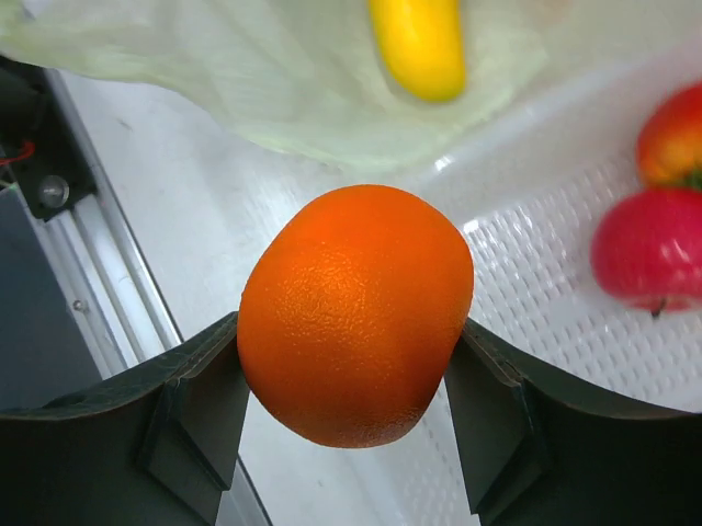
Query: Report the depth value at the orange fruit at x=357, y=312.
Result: 9.9 centimetres
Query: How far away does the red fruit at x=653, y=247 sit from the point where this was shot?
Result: 23.9 centimetres
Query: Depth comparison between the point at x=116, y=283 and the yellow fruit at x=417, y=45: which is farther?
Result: The point at x=116, y=283
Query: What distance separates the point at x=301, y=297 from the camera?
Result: 10.1 centimetres
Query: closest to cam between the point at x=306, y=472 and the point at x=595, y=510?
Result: The point at x=595, y=510
